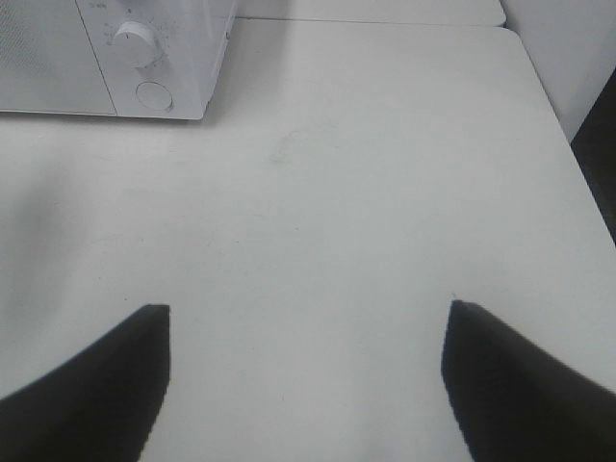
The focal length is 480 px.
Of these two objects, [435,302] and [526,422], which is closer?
[526,422]

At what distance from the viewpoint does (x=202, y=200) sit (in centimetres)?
46.2

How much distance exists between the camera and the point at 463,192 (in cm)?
47.5

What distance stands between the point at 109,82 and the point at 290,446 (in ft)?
1.236

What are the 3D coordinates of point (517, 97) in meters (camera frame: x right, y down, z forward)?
(0.249, -0.136, 0.577)

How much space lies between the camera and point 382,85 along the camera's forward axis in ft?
1.929

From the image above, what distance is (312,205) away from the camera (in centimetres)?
46.0

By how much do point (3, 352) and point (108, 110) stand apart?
25.9 cm

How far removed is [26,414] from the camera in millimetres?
71

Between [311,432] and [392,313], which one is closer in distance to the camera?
[311,432]

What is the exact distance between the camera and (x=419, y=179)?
48.5 centimetres

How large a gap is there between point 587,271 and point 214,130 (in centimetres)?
38.8

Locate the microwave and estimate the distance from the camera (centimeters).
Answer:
(153, 47), 43.7 centimeters

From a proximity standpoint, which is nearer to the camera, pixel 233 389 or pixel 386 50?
pixel 233 389

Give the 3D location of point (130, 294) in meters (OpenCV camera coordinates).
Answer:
(-0.146, 0.067, 0.396)

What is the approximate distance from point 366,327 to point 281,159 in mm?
204

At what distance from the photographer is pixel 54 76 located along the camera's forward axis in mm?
481

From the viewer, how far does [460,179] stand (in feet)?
1.594
